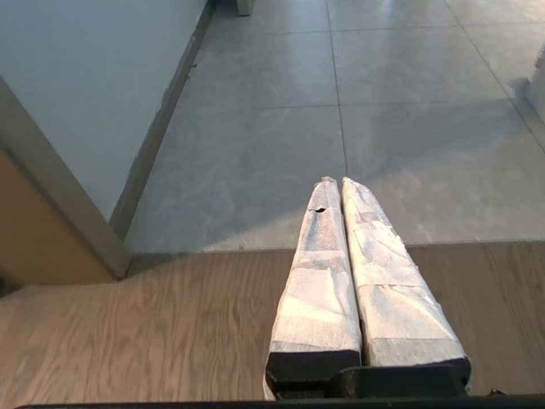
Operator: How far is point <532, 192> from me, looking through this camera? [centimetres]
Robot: About 95.8cm.
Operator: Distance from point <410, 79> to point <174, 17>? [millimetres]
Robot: About 933mm.
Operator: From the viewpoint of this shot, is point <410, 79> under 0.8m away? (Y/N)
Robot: N.
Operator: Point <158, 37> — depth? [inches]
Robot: About 51.3in.
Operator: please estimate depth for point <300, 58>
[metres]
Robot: About 1.583m.
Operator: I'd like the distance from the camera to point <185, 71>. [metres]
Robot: About 1.536m.
